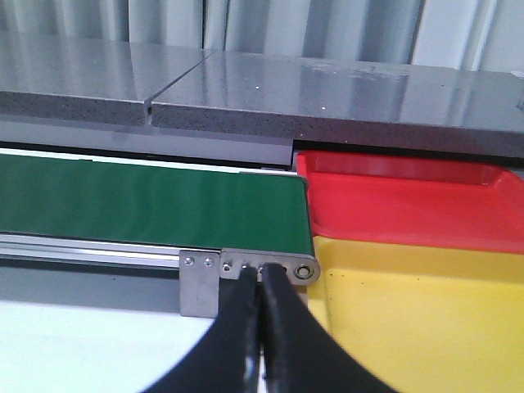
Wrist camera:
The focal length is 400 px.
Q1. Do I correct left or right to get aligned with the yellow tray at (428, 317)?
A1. right

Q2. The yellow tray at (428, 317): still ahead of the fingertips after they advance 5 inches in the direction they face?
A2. yep

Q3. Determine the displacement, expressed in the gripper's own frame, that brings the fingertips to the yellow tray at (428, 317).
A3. right: 5.8 inches; down: 6.5 inches; forward: 7.9 inches

